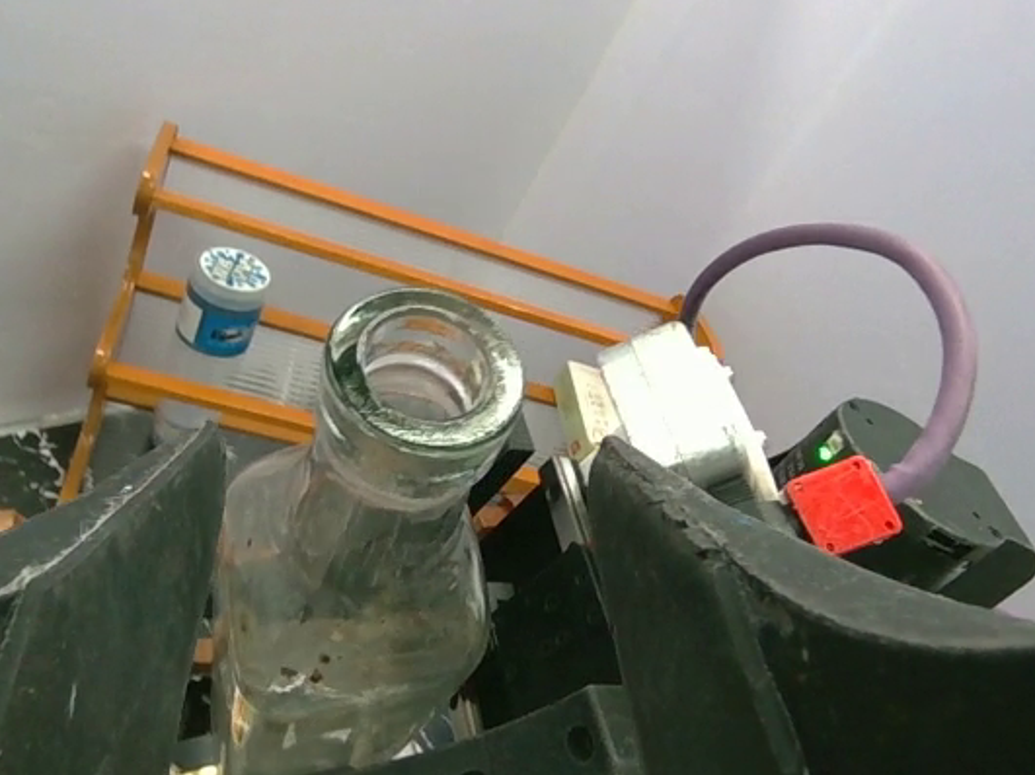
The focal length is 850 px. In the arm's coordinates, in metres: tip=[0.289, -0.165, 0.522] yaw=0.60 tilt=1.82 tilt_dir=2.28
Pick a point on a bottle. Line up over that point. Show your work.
Bottle: pixel (351, 585)
Where the gripper would land: (400, 450)
Offset right in the picture: about 0.000 m
Offset up in the picture: about -0.013 m
Picture right, in the arm's axes = (cos(yaw), sin(yaw)) = (cos(0.60), sin(0.60)) = (0.825, 0.565)
Picture up, in the arm's axes = (-sin(yaw), cos(yaw)) = (-0.565, 0.825)
Move = offset right * picture right + offset up * picture up = 0.000 * (0.825, 0.565) + (-0.013) * (-0.565, 0.825) = (0.007, -0.011) m
Goal = tip + move = (0.289, -0.165) + (0.007, -0.011) = (0.296, -0.176) m
Distance to move = sqrt(0.007^2 + (-0.011)^2) = 0.013 m
Already lined up (within 0.02 m)? 0.013 < 0.02, so yes
